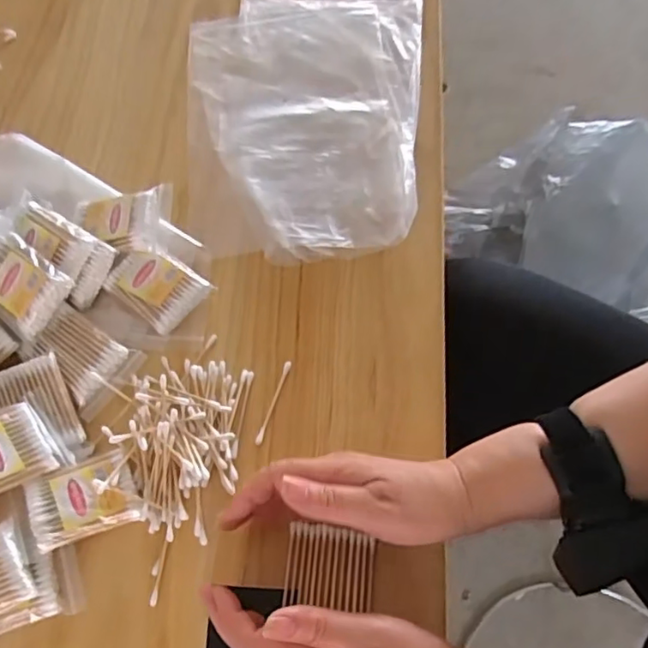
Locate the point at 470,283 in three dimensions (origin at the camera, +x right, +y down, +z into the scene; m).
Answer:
(0.125, -0.031, 0.547)

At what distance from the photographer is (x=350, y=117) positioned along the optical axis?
0.591 metres

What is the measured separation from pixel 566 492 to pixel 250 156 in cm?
38.5

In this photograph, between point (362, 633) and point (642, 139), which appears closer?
point (362, 633)

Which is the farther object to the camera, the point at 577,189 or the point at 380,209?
the point at 577,189

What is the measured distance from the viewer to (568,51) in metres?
1.478

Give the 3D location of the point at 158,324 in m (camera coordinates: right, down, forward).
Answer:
(-0.135, 0.002, 0.476)

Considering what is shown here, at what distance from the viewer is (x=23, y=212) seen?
485 mm

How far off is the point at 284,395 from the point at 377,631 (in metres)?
0.199

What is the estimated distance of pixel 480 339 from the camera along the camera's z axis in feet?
1.729

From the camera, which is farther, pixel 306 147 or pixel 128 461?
pixel 306 147

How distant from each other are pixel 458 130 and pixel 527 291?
0.850 m

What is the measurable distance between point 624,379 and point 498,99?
112.8 cm

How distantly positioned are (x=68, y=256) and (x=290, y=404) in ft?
0.685

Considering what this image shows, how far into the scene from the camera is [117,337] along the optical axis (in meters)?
0.479

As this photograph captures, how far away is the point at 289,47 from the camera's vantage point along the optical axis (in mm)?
637

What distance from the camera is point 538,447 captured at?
35.7cm

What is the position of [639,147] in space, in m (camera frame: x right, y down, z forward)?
(0.454, -0.248, 0.961)

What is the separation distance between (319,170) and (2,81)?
341 millimetres

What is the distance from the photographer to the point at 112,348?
0.461 meters

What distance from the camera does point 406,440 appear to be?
17.65 inches

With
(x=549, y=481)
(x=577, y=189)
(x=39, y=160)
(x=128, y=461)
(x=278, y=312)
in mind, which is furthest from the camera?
(x=577, y=189)

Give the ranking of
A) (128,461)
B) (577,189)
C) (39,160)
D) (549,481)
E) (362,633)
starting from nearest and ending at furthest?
(362,633)
(549,481)
(128,461)
(39,160)
(577,189)
